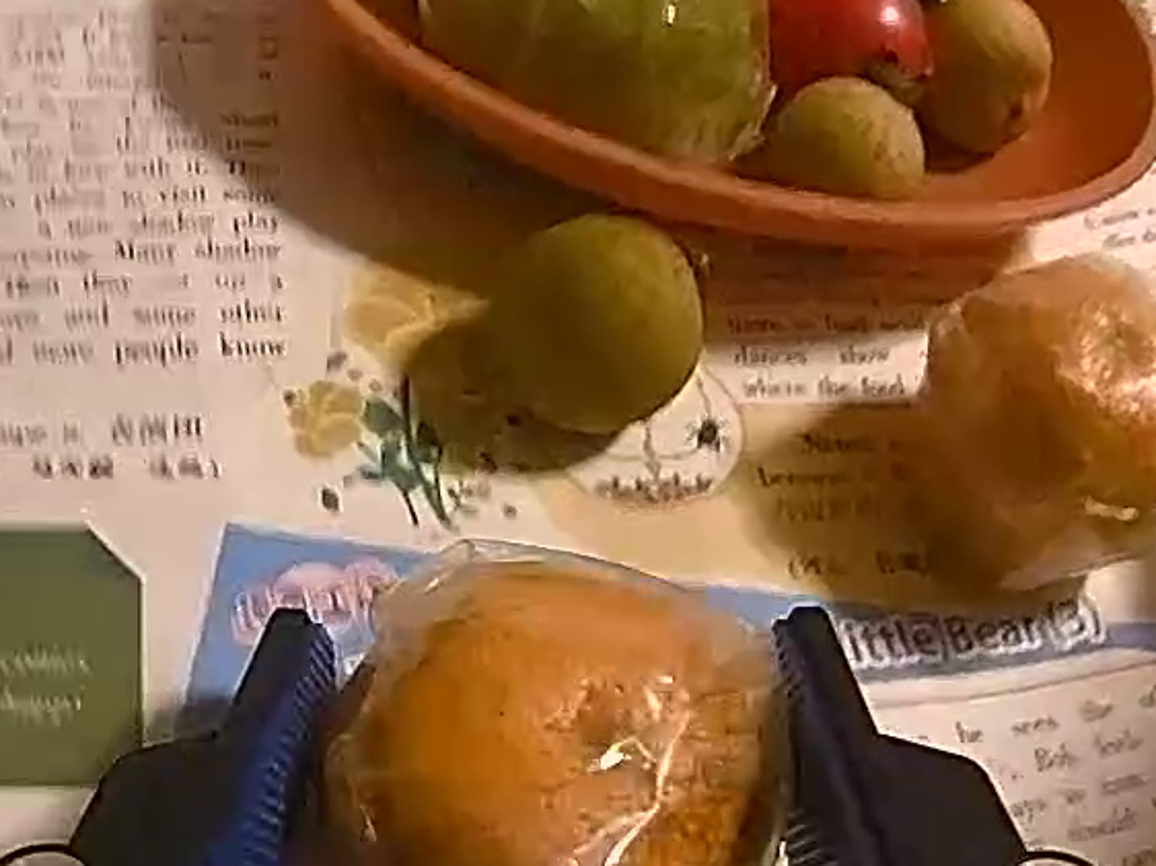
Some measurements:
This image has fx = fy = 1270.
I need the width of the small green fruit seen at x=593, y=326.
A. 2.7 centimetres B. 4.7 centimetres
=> A
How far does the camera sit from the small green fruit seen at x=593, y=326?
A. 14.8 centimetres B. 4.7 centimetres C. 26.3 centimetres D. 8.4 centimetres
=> A
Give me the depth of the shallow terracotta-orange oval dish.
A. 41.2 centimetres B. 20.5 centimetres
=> B
